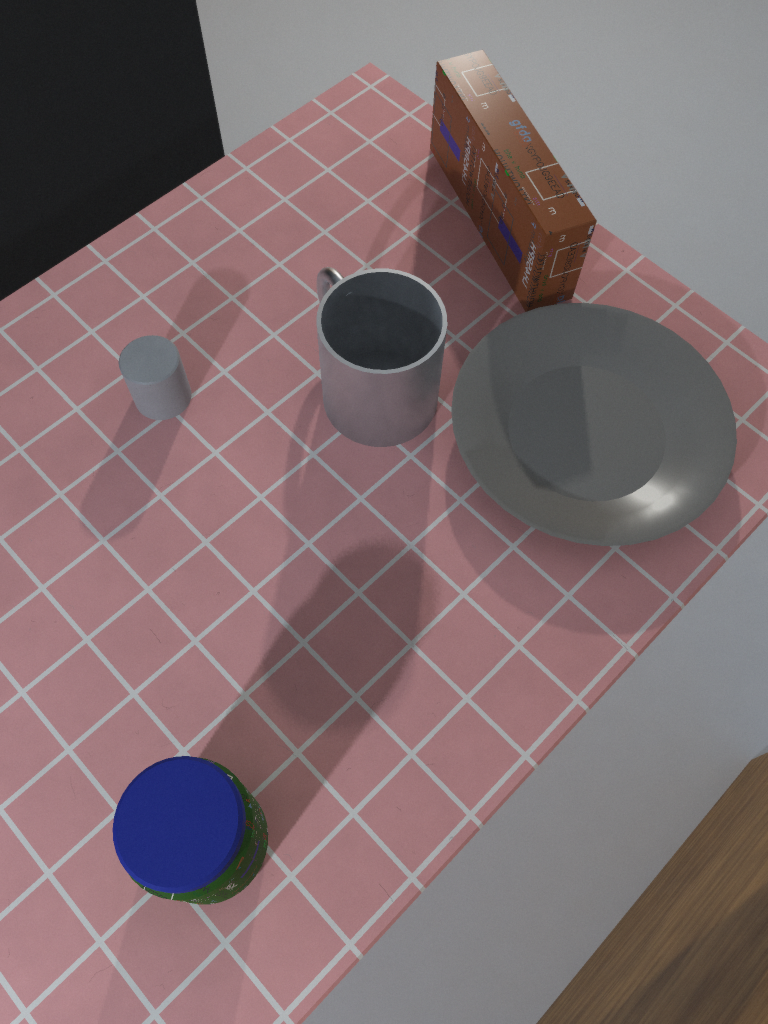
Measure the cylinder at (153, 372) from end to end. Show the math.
True span ≈ 6.0 cm
Opposite edges: (139, 338), (173, 417)
Span in pixels = √((173 − 139)² + (417 − 338)²) = 86 px
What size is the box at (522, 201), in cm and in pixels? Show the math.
True span ≈ 20.6 cm
Opposite edges: (441, 61), (574, 289)
Span in pixels = √((574 − 441)² + (289 − 61)²) = 264 px
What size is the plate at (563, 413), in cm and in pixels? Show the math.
True span ≈ 19.7 cm
Opposite edges: (457, 378), (730, 469)
Span in pixels = √((730 − 457)² + (469 − 378)²) = 288 px
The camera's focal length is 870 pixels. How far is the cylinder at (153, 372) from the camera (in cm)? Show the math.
Depth = focal length × true span / span in pixels = 870 × 6.0 / 86 = 60.7 cm
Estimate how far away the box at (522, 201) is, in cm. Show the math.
Depth = focal length × true span / span in pixels = 870 × 20.6 / 264 = 67.9 cm
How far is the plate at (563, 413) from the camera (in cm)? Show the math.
Depth = focal length × true span / span in pixels = 870 × 19.7 / 288 = 59.5 cm
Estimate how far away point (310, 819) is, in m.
0.515
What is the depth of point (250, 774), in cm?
52.5
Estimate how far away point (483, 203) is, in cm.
68.6
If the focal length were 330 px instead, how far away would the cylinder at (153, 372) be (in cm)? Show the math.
Depth = focal length × true span / span in pixels = 330 × 6.0 / 86 = 23.0 cm
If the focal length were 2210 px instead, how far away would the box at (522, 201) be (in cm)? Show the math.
Depth = focal length × true span / span in pixels = 2210 × 20.6 / 264 = 172.4 cm
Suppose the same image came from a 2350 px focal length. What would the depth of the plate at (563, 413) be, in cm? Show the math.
Depth = focal length × true span / span in pixels = 2350 × 19.7 / 288 = 160.7 cm
